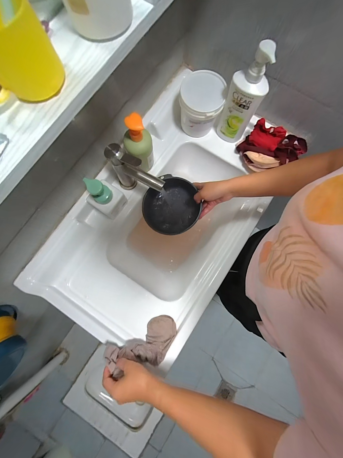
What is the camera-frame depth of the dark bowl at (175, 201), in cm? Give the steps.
Edges: (141, 206), (201, 206)
True size across the line of sight ≈ 17.5 cm
Size in pixels = 201 - 141 = 60 px
Focal length ≈ 180 px
Depth = focal length · true size / size in pixels = 180 · 17.5 / 60 = 52.5 cm
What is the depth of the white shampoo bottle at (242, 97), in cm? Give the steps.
Edges: (266, 39), (231, 143)
True size across the line of sight ≈ 28.2 cm
Size in pixels = √((266 - 231)² + (143 - 39)²) = 110 px
Depth = focal length · true size / size in pixels = 180 · 28.2 / 110 = 46.1 cm
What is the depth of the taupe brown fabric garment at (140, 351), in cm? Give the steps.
Edges: (107, 367), (176, 328)
True size across the line of sight ≈ 19.5 cm
Size in pixels = √((176 - 107)² + (367 - 328)²) = 79 px
Depth = focal length · true size / size in pixels = 180 · 19.5 / 79 = 44.4 cm
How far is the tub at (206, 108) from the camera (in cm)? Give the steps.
Edges: (203, 70), (203, 136)
True size across the line of sight ≈ 19.7 cm
Size in pixels = 136 - 70 = 66 px
Depth = focal length · true size / size in pixels = 180 · 19.7 / 66 = 53.7 cm
